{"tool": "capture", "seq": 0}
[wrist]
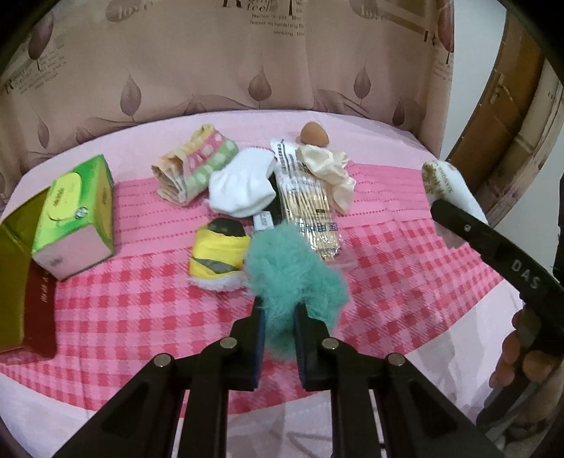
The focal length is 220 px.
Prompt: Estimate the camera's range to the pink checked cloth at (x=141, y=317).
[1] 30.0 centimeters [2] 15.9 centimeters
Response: [2]

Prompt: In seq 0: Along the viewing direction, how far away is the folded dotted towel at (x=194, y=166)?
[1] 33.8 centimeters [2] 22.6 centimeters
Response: [2]

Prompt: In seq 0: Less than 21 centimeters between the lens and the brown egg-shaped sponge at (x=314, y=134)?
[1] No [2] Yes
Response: [1]

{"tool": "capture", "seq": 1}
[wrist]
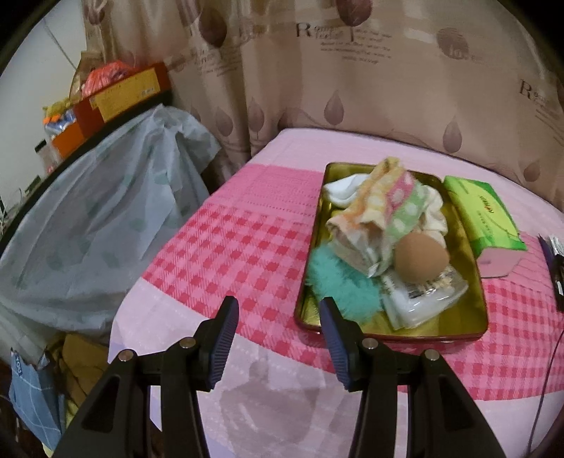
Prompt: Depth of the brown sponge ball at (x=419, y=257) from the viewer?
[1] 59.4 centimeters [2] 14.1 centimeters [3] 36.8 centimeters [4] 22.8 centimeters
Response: [2]

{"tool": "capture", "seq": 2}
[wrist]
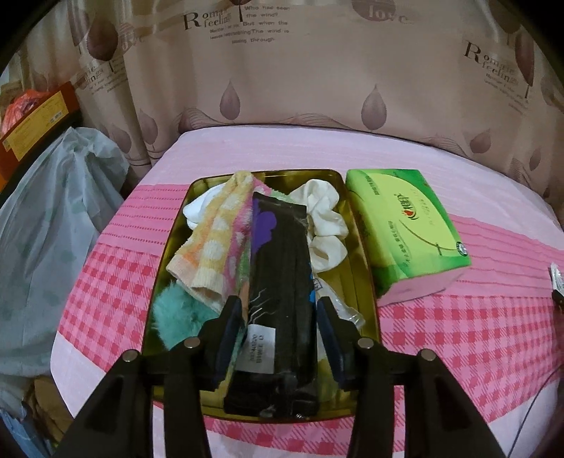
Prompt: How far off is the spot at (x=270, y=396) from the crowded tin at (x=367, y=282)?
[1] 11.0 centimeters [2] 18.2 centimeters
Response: [1]

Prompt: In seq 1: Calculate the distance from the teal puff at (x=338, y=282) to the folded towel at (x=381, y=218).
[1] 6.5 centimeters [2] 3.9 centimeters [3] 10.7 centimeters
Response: [1]

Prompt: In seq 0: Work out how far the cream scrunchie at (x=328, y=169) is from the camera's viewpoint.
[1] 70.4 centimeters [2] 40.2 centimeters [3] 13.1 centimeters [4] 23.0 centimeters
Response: [4]

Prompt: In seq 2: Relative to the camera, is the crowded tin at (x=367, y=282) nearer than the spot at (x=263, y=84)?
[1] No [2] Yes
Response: [2]

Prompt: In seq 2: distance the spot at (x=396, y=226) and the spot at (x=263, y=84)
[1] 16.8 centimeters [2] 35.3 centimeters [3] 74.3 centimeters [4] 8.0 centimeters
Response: [2]

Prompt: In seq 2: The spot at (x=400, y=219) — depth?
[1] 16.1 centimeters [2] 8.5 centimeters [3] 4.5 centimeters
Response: [1]

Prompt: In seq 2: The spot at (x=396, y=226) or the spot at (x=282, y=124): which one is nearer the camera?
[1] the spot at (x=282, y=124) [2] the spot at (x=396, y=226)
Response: [2]

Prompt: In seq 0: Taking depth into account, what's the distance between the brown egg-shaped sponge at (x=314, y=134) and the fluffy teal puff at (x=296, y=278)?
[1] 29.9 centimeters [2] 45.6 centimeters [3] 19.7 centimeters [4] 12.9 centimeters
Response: [1]

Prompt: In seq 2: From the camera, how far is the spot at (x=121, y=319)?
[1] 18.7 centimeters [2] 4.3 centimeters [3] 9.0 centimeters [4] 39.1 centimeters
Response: [1]

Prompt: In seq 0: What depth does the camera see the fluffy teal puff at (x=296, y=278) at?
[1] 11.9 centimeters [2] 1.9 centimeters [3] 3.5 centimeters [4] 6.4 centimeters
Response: [1]

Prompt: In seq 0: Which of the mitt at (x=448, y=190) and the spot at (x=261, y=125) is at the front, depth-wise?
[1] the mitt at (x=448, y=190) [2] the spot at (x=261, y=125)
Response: [1]

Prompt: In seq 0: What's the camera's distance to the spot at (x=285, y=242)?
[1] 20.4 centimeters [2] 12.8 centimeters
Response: [2]

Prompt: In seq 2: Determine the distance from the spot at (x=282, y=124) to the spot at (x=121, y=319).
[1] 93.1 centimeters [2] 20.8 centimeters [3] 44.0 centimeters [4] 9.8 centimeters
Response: [3]

